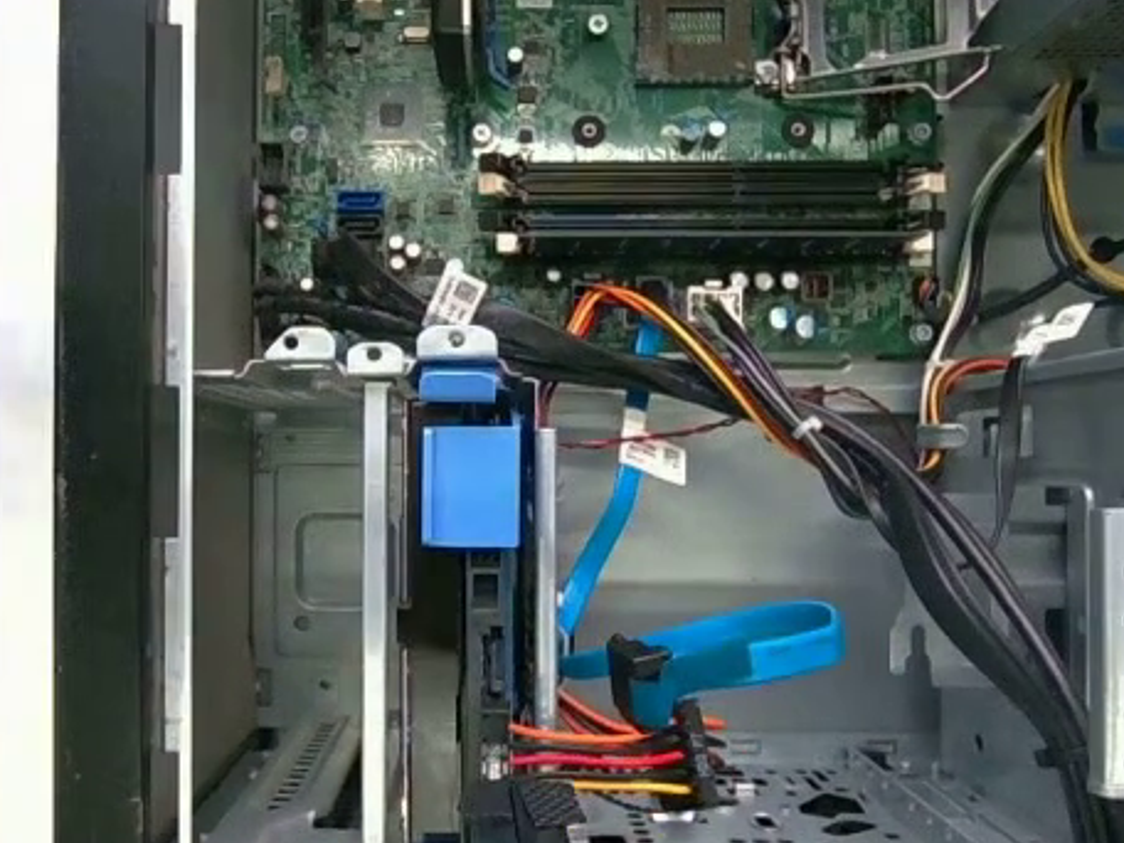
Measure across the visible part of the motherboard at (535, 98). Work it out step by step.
Physical size ≈ 24.3 cm
Endpoints: (259, 92), (940, 107)
Size in pixels = sqrt((940 - 259)^2 + (107 - 92)^2) = 681 px
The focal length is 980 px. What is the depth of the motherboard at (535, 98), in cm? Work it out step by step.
Depth = focal length * physical size / size in pixels = 980 * 24.3 / 681 = 35.0 cm
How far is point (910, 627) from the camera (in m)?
0.305
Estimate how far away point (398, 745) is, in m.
0.218
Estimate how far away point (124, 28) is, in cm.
19.9
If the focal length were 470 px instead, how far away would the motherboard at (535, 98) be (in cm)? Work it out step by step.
Depth = focal length * physical size / size in pixels = 470 * 24.3 / 681 = 16.8 cm
